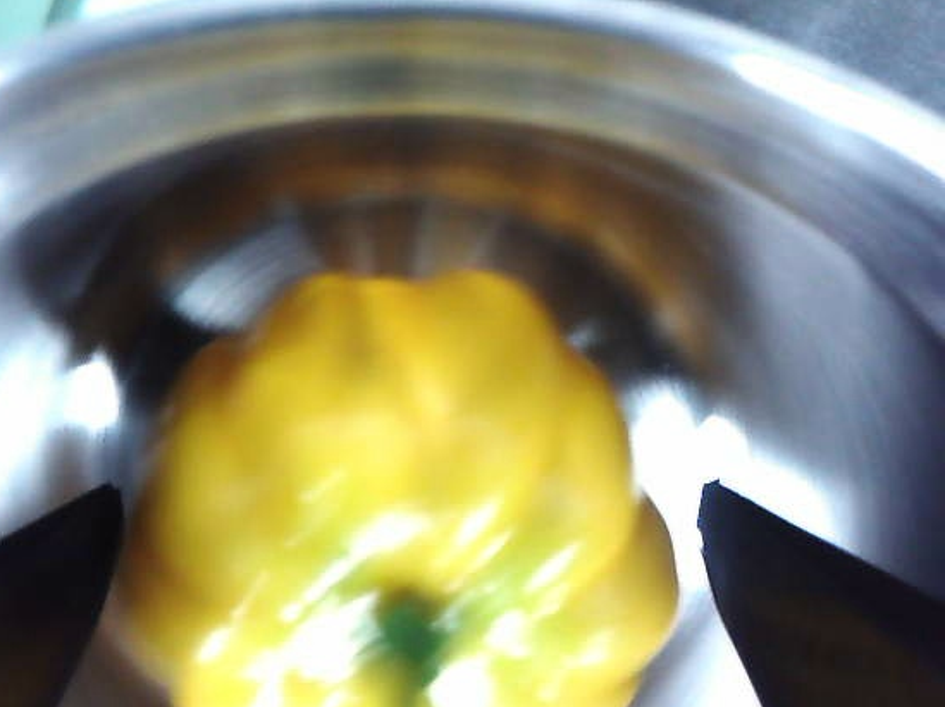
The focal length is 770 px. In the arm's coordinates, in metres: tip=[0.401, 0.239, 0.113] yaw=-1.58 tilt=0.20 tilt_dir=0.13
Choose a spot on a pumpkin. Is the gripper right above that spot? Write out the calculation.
Pumpkin: at (403, 558)
Spot straight below the gripper: (414, 509)
Gap right in the picture ≈ -0.001 m
Gap up in the picture ≈ 0.006 m (measured parallel to the ground, though from here the point appears below the landing spot)
Picture right, in the arm's axes = (cos(yaw), sin(yaw)) = (cos(-1.58), sin(-1.58)) = (-0.009, -1.000)
Picture up, in the arm's axes = (-sin(yaw), cos(yaw)) = (1.000, -0.009)
Move = gap right × picture right + gap up × picture up = -0.001 × (-0.009, -1.000) + 0.006 × (1.000, -0.009) = (0.006, 0.001) m
Goal = tip + move = (0.401, 0.239) + (0.006, 0.001) = (0.407, 0.240) m
Distance to move = √(0.006² + 0.001²) = 0.006 m
Lined up (within 0.02 m)? 0.006 < 0.02, so yes
